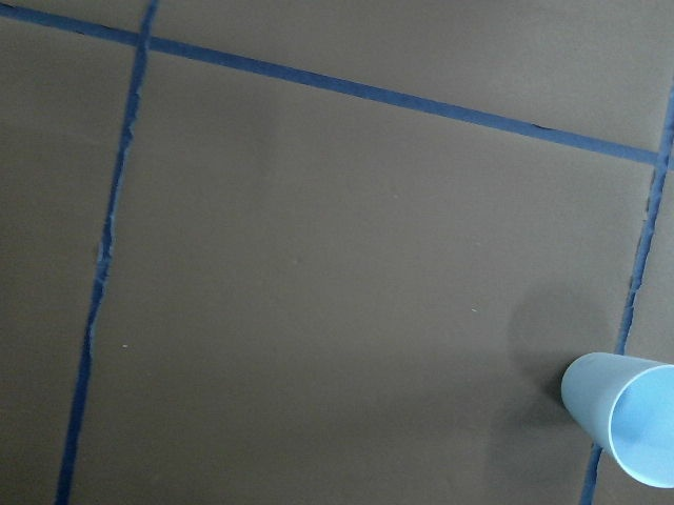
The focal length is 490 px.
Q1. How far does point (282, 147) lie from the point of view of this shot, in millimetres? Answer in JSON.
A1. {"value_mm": 370}

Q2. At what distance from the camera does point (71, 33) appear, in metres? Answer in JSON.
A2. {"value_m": 0.363}

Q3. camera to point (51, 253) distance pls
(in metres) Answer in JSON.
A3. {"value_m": 0.368}

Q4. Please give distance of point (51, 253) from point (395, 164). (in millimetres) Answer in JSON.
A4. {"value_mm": 268}

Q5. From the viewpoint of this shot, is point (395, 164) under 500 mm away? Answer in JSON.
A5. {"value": true}

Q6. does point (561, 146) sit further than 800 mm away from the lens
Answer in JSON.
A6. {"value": false}

